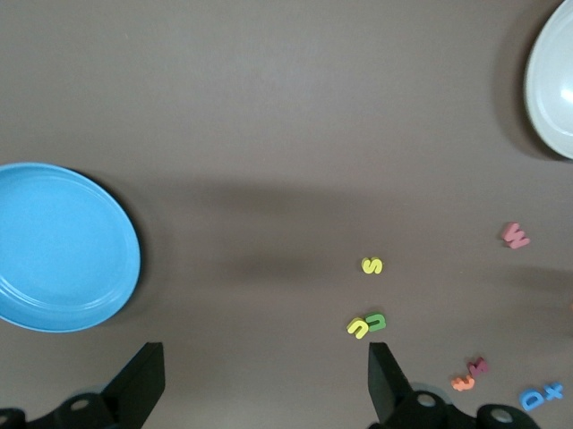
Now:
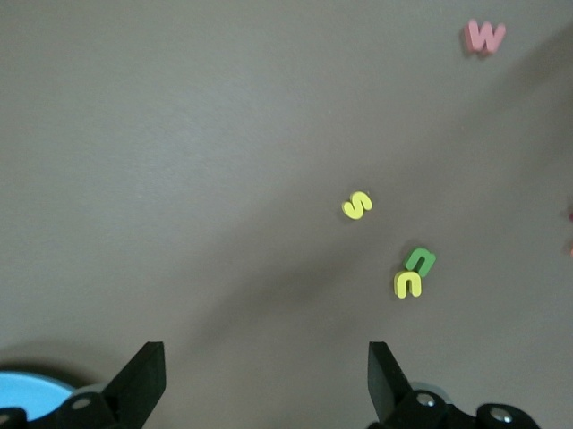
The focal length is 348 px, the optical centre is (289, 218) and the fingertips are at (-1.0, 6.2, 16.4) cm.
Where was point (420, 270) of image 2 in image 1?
[371, 326]
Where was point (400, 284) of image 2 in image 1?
[354, 325]
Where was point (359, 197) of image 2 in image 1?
[377, 262]
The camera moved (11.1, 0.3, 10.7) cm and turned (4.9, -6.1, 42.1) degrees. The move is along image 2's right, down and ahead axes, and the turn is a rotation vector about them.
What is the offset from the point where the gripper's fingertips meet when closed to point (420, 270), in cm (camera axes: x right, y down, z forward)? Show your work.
Same point in image 1: (371, 326)
Lens distortion: small
Corrected for the turn = (371, 326) rotated by (-4.9, 6.1, -42.1) degrees = (477, 259)
Parallax in x = 477 - 420 = 57 px
Pixels from centre = 477 - 289 = 188 px
Depth = (focal length · move right - pixels from centre · move ahead) / parallax = (348 · 11.1 - 188 · 10.7) / 57 = (3862.8 - 2011.6) / 57 = 1851.2 / 57 = 32.5 cm
Right of the camera = (x - centre x) · depth / focal length = (420 - 289) · 32.5 / 348 = 12.2 cm
Down from the camera = (y - centre y) · depth / focal length = (270 - 218) · 32.5 / 348 = 4.9 cm
Offset = (right, down, depth) - fingertips = (12.2, 4.9, 32.5) - (-1.0, 6.2, 16.4) = (13.2, -1.3, 16.1) cm
Between the fingers? no
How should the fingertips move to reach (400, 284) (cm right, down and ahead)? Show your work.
Same point in image 1: (354, 325)
Lens distortion: small
Corrected for the turn = (354, 325) rotated by (-4.9, 6.1, -42.1) degrees = (462, 270)
Parallax in x = 462 - 400 = 62 px
Pixels from centre = 462 - 289 = 173 px
Depth = (focal length · move right - pixels from centre · move ahead) / parallax = (348 · 11.1 - 173 · 10.7) / 62 = (3862.8 - 1851.1) / 62 = 2011.7 / 62 = 32.4 cm
Right of the camera = (x - centre x) · depth / focal length = (400 - 289) · 32.4 / 348 = 10.3 cm
Down from the camera = (y - centre y) · depth / focal length = (284 - 218) · 32.4 / 348 = 6.1 cm
Offset = (right, down, depth) - fingertips = (10.3, 6.1, 32.4) - (-1.0, 6.2, 16.4) = (11.3, -0.1, 16.0) cm
Between the fingers? no
